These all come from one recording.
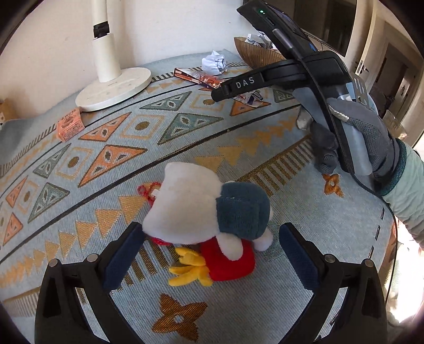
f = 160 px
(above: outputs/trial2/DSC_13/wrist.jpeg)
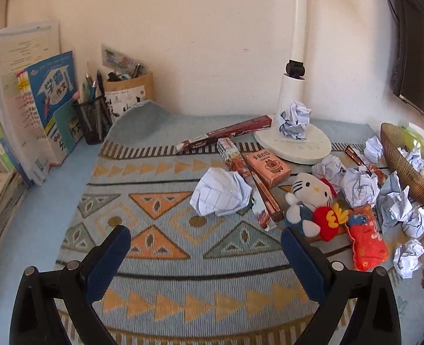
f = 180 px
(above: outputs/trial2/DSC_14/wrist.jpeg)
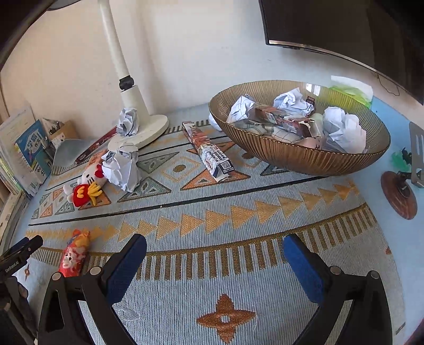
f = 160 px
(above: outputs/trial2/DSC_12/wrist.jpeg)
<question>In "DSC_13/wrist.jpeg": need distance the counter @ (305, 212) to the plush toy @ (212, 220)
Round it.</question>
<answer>0.10 meters.</answer>
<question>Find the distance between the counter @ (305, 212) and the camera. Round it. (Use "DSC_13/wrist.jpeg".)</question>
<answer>0.13 meters.</answer>
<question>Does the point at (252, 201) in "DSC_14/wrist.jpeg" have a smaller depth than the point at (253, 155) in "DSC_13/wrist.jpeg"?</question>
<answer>No.</answer>
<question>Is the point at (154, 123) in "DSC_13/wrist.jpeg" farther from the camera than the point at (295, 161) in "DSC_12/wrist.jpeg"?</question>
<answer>Yes.</answer>
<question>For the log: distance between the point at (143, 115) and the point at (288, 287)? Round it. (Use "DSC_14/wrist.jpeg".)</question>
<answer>0.32 meters.</answer>
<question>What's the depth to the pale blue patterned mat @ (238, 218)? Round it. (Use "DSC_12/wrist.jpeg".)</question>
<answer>0.16 meters.</answer>
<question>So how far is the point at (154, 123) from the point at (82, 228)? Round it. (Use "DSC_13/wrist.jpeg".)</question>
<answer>0.14 meters.</answer>
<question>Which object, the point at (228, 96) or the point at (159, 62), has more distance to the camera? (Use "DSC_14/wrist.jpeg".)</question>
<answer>The point at (228, 96).</answer>
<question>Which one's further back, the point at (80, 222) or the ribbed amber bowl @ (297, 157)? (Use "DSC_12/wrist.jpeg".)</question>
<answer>The point at (80, 222).</answer>
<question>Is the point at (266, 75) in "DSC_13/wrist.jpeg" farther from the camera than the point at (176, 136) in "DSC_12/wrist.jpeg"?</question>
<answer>No.</answer>
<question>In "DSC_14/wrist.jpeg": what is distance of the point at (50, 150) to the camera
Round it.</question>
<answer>0.24 meters.</answer>
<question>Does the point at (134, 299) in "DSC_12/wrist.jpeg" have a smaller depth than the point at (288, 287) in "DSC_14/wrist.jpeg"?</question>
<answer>Yes.</answer>
